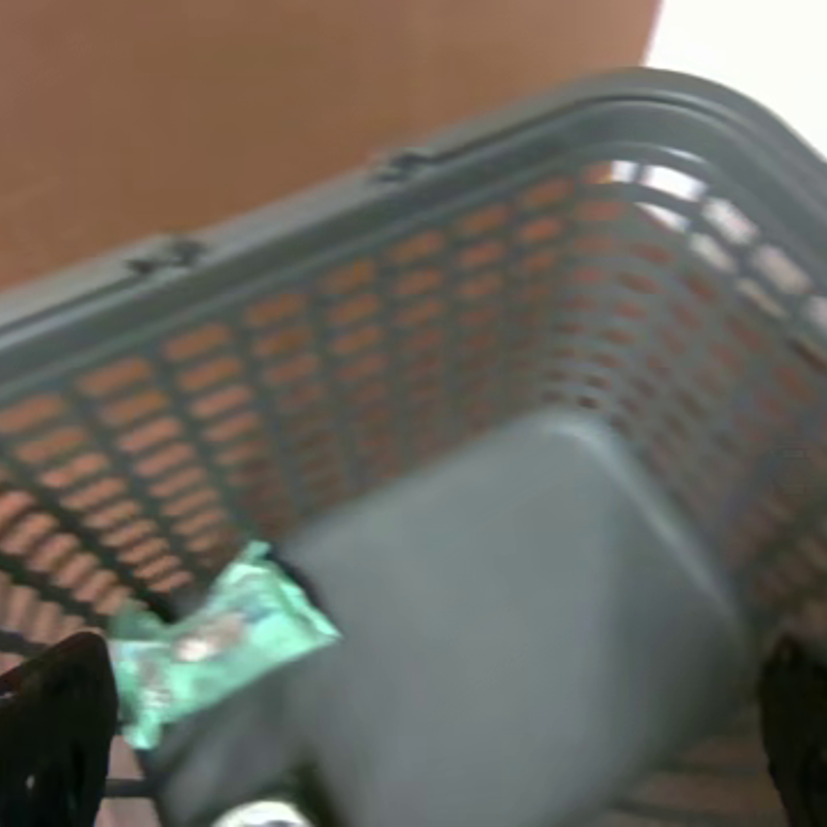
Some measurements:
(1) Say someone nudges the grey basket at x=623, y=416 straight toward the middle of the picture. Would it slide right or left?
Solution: left
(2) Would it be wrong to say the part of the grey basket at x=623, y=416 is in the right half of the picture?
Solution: no
